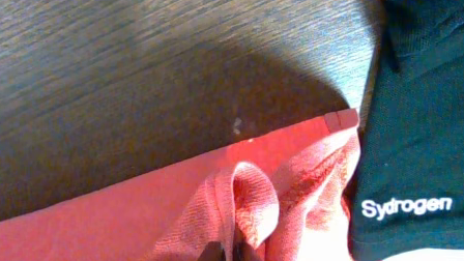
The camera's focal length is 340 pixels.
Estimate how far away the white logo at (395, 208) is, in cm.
18.7
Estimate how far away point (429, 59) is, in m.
0.138
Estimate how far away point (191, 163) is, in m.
0.181
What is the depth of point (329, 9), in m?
0.145
